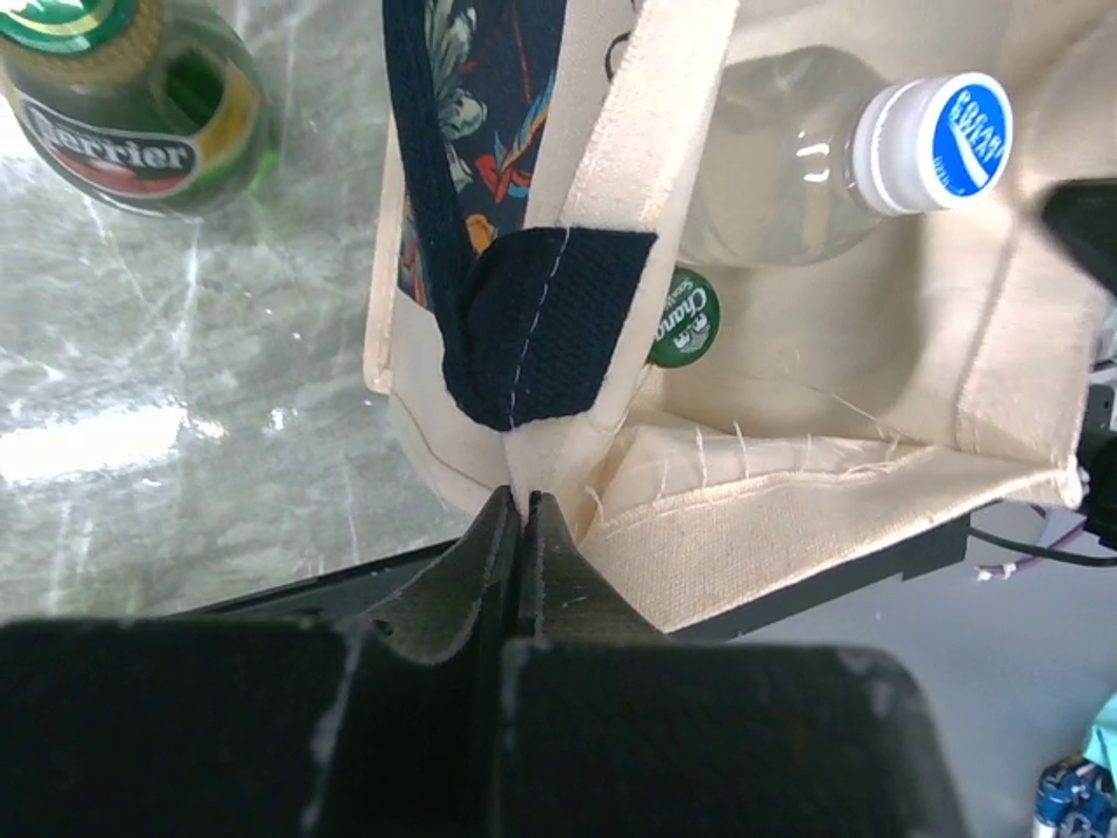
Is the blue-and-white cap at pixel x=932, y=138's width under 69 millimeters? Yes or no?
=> yes
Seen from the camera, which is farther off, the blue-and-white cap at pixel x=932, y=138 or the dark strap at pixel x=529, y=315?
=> the blue-and-white cap
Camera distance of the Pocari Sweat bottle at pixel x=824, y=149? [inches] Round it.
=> 7 inches
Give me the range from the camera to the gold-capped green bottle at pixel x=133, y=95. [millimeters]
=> 134 millimeters
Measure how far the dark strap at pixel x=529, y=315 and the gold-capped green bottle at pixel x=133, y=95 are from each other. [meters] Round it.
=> 0.09 meters
